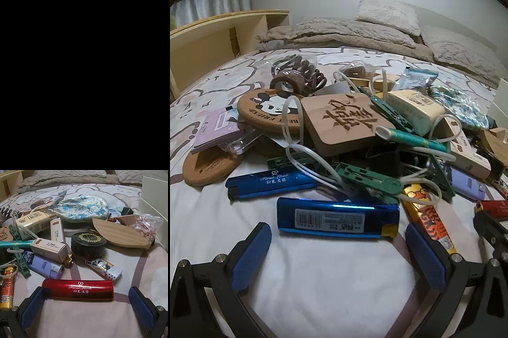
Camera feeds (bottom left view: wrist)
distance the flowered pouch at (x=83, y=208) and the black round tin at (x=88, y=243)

about 9.0cm

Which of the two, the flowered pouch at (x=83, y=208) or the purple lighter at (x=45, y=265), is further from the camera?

the flowered pouch

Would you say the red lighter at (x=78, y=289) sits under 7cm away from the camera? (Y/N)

N

